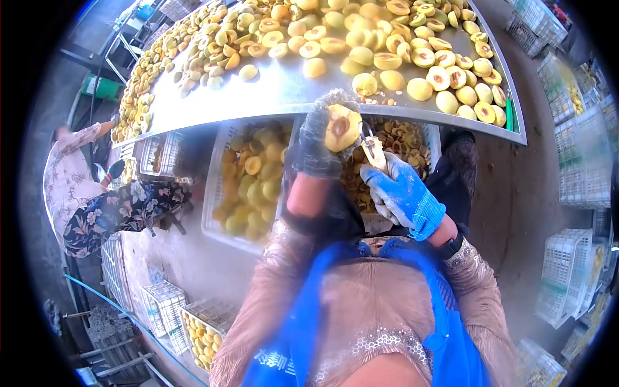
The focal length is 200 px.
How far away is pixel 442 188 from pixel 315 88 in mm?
422

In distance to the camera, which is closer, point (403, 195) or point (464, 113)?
point (403, 195)

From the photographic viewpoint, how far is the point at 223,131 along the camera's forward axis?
671 mm

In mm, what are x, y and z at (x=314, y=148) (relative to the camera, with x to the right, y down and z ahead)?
(-16, -62, 249)

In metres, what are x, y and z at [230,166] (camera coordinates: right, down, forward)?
(-0.389, -0.125, 0.727)

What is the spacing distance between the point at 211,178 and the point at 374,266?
0.687 meters

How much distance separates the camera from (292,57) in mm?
476

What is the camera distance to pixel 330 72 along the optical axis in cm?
46.3

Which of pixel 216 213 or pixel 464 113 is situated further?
pixel 216 213

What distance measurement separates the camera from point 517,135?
0.298 metres

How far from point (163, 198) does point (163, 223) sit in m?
0.671

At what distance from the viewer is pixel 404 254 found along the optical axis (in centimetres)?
33.3

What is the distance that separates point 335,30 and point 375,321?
841 mm

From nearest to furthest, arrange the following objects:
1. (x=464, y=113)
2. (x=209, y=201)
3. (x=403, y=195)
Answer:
(x=403, y=195)
(x=464, y=113)
(x=209, y=201)

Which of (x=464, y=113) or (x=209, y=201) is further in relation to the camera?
(x=209, y=201)

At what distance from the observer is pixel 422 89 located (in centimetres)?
39.6

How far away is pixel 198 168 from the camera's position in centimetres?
102.7

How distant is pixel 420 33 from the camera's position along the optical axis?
39.9 centimetres

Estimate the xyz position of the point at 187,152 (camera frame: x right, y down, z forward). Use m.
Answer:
(-0.847, -0.276, 0.965)

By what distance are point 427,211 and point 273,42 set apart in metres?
0.653

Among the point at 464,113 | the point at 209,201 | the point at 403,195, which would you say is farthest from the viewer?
the point at 209,201

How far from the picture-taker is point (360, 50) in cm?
40.2

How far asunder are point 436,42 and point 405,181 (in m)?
0.478
